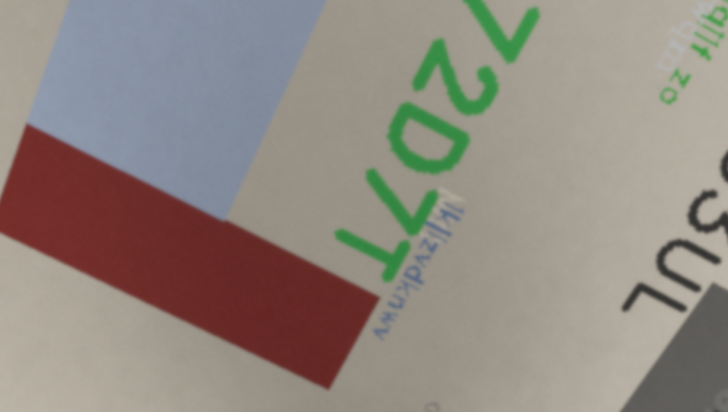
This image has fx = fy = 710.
the camera and the point at x=670, y=329 more than 2 inches apart? yes
From this vantage point, how far off is the point at x=551, y=34 (inches)? No need to be exact. approximately 4 inches
Could you work out the distance between the point at x=143, y=214 and the point at x=491, y=41 (inches)? No need to be exact. approximately 2 inches
Does the point at x=411, y=12 sit beyond the 5.3 inches mark from the camera? no
does the camera sit more than 2.8 inches from the point at x=281, y=291 yes
I'd like the distance from the camera to the point at x=491, y=41. Measure in inches. No need to be exact. approximately 4 inches
Report the depth value at the point at x=143, y=214. Measure in inches. No need to be exact. approximately 4 inches
Estimate how far the point at x=670, y=329 lies from the point at x=411, y=12 in the physical scene. Measure in inches. No need to be exact. approximately 2 inches
